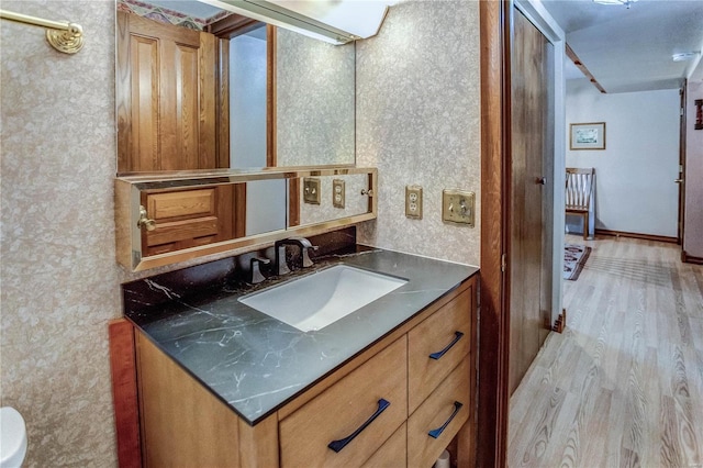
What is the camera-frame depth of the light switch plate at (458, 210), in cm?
147.9
